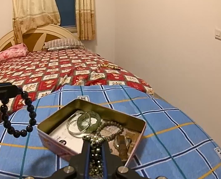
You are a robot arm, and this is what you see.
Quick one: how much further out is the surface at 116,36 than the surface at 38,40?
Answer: 0.53 m
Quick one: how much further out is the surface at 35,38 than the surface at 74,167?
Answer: 1.79 m
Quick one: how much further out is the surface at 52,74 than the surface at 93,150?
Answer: 0.54 m
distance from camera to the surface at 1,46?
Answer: 1.58 m
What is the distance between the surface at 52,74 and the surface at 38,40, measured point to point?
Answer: 1.77 m
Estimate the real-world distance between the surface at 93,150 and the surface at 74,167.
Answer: 0.04 m
